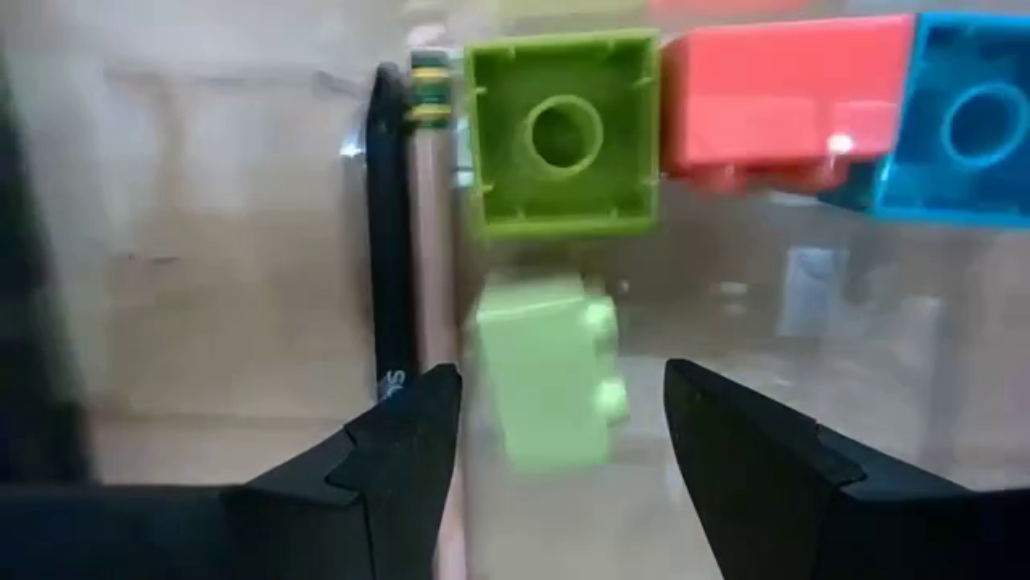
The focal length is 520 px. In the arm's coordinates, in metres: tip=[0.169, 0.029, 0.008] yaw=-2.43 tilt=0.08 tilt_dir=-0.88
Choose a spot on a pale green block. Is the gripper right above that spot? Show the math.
Pale green block: at (547, 387)
Spot straight below the gripper: (567, 385)
Error right in the picture ≈ -0.004 m
Error up in the picture ≈ 0.002 m
Picture right, in the arm's axes = (cos(yaw), sin(yaw)) = (cos(-2.43), sin(-2.43)) = (-0.757, -0.653)
Picture up, in the arm's axes = (-sin(yaw), cos(yaw)) = (0.653, -0.757)
Move = error right · picture right + error up · picture up = -0.004 · (-0.757, -0.653) + 0.002 · (0.653, -0.757) = (0.004, 0.001) m
Goal = tip + move = (0.169, 0.029) + (0.004, 0.001) = (0.173, 0.030) m
Distance to move = √(0.004² + 0.001²) = 0.004 m
Lined up (within 0.02 m)? 0.004 < 0.02, so yes
